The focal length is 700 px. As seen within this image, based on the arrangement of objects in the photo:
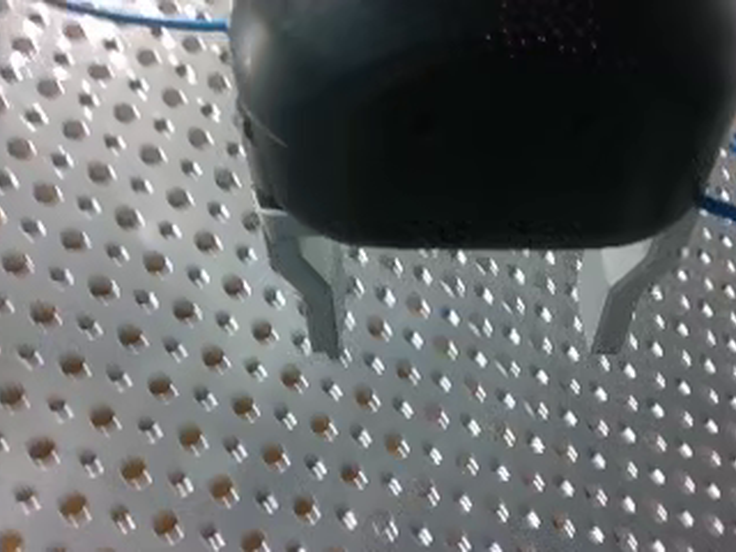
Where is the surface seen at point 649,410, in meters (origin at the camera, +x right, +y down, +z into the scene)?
(0.122, 0.058, 0.295)

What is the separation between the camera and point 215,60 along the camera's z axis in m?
0.302

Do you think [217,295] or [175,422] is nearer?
[175,422]

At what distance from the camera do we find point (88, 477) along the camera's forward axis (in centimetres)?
22.7

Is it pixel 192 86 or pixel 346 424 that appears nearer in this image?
pixel 346 424

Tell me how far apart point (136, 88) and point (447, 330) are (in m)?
0.158

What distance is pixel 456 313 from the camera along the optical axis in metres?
0.287

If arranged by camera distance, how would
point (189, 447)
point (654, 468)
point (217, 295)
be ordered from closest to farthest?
point (189, 447) < point (217, 295) < point (654, 468)

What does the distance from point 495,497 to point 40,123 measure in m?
0.222

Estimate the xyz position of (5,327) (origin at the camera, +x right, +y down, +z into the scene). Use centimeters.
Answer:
(-11.9, 1.7, 23.9)

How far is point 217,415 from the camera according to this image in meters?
0.245

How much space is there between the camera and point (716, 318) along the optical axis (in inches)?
12.82

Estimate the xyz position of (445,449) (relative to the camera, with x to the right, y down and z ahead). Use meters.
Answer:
(0.029, 0.066, 0.263)

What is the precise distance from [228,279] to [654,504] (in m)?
0.193

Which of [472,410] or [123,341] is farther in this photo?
[472,410]

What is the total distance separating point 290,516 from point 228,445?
0.106 ft

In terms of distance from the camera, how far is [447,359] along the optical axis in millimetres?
278

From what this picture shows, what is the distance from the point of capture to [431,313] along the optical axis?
0.284m

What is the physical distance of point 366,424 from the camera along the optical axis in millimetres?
258

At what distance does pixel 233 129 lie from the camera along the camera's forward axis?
29.2cm

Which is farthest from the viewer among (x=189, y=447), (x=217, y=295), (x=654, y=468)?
(x=654, y=468)

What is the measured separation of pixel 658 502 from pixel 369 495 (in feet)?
0.406

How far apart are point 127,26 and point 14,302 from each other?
125 mm
